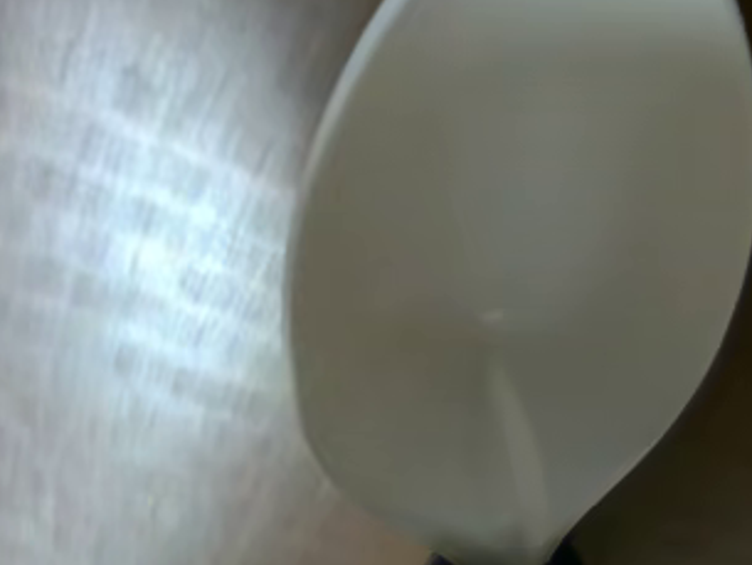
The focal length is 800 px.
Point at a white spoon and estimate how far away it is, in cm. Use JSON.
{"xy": [521, 240], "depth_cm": 7.1}
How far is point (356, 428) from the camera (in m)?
0.082
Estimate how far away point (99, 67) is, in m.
0.066
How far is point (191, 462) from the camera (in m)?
0.089
